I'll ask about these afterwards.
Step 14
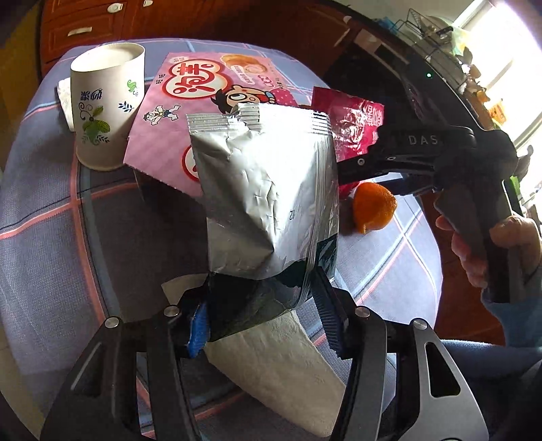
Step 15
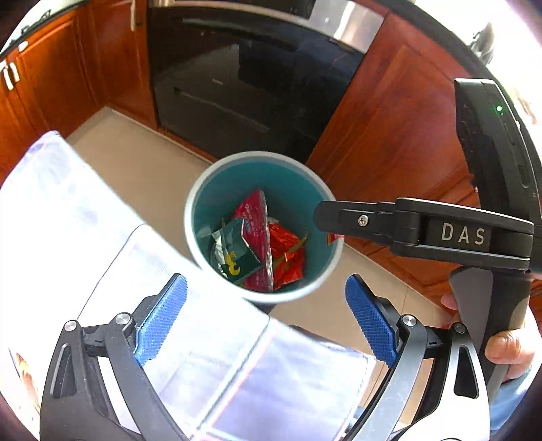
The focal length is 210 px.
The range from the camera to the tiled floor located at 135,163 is 28.5 inches.
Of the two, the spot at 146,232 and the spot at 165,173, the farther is the spot at 165,173.
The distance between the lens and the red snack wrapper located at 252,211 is 17.0 inches.
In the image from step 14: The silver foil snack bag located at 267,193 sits 2.9 inches from the camera.
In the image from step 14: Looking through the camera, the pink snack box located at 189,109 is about 4.4 inches away.
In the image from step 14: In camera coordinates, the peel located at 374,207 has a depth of 7.4 inches.
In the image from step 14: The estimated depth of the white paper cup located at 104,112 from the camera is 3.4 inches.
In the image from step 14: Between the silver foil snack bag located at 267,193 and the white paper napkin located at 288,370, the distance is 4.6 inches.
